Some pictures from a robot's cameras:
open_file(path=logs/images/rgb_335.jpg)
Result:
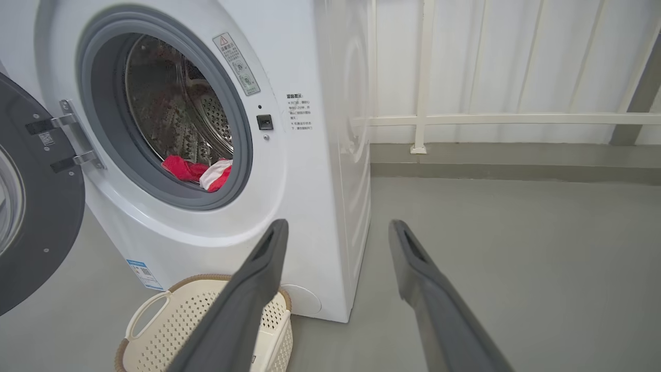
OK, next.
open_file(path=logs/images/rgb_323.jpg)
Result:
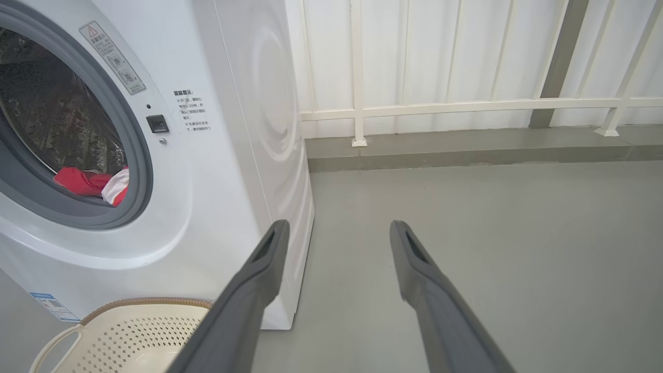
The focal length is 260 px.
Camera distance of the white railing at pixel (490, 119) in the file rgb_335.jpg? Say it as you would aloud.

One hundred eleven centimetres.

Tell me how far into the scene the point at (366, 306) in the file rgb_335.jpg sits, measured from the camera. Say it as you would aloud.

Sixty-three centimetres.

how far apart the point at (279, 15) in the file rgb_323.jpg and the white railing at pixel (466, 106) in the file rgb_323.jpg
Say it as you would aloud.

Ninety-eight centimetres.

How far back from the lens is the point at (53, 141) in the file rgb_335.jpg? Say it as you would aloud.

Forty-four centimetres.

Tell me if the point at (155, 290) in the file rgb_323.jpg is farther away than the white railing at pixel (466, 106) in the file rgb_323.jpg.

No.

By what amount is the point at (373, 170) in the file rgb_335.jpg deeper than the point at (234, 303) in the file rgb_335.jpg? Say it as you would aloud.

One hundred fifteen centimetres.

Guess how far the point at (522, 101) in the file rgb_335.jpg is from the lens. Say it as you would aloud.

One hundred eight centimetres.

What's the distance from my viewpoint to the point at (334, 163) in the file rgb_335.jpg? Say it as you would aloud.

Thirty-eight centimetres.

